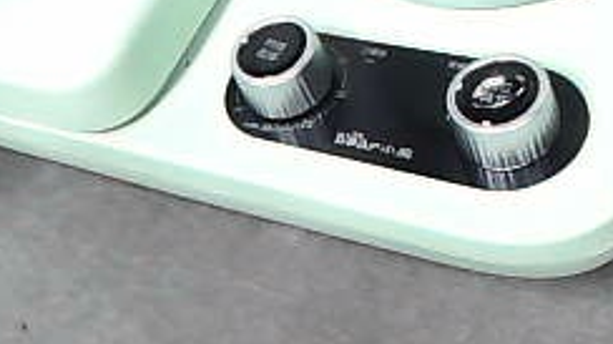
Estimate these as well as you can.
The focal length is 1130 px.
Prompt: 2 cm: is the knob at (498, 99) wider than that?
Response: yes

